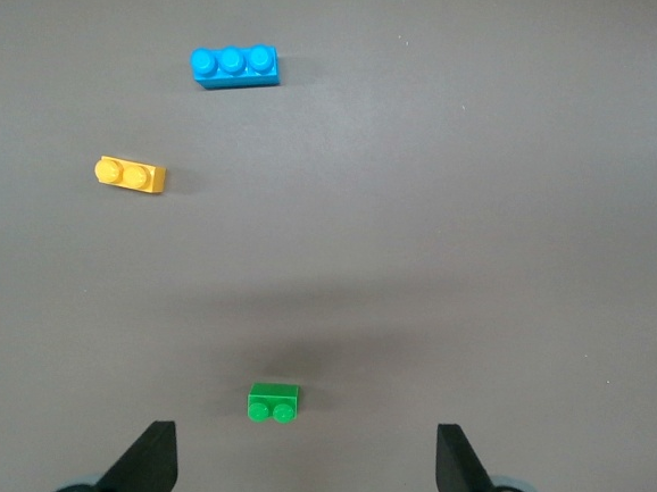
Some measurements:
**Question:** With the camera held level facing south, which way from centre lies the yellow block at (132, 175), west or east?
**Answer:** East

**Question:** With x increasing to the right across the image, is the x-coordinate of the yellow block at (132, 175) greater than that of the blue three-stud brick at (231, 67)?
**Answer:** No

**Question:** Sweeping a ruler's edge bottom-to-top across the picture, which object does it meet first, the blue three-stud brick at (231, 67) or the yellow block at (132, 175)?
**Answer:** The yellow block

